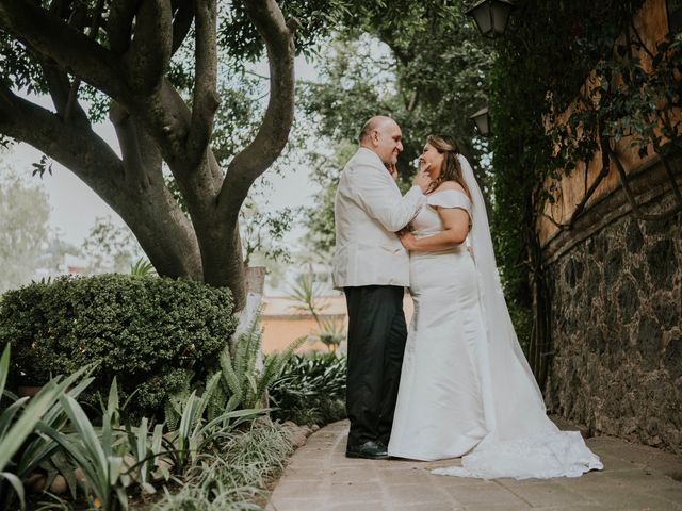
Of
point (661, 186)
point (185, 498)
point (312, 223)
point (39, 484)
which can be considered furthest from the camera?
point (312, 223)

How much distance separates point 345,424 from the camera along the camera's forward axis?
728cm

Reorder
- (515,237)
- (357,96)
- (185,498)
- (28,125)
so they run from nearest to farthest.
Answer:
1. (185,498)
2. (28,125)
3. (515,237)
4. (357,96)

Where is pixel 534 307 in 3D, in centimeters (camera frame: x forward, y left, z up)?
(786, -231, -62)

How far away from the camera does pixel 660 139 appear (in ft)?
13.1

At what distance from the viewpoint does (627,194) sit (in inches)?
184

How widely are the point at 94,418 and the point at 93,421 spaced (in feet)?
0.76

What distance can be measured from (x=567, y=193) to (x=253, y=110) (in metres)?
7.31

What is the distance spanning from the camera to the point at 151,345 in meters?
4.58

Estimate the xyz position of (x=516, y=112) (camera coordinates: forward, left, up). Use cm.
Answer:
(765, -204, 167)

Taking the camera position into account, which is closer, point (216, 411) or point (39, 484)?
point (39, 484)

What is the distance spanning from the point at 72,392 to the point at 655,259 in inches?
147

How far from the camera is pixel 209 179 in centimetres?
509

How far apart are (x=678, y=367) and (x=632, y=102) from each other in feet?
5.53

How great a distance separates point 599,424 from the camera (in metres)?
5.61

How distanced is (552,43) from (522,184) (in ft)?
7.99

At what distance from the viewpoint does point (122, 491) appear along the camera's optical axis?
2.55m

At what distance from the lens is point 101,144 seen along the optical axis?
5.66m

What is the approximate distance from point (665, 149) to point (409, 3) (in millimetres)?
4070

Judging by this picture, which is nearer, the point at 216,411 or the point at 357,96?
the point at 216,411

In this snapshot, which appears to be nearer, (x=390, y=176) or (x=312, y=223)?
(x=390, y=176)

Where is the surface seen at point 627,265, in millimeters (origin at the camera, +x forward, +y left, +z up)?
(5023, -2186, -77)

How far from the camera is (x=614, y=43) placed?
4.41 meters
